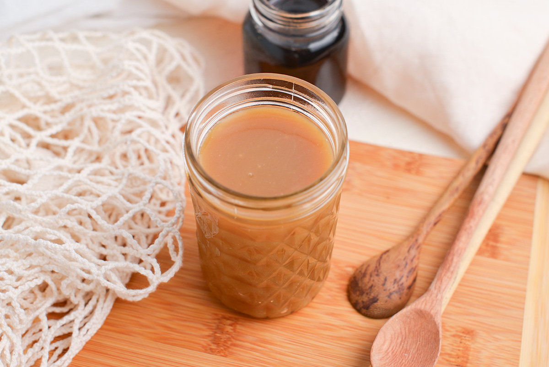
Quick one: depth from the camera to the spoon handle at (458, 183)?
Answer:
16.6 inches.
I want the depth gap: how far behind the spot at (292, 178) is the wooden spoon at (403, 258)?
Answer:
2.1 inches.
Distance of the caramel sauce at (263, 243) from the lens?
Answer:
13.4 inches.
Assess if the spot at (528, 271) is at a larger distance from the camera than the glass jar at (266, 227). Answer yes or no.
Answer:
Yes.
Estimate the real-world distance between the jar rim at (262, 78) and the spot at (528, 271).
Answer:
6.6 inches.
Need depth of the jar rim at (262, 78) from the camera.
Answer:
14.1 inches.
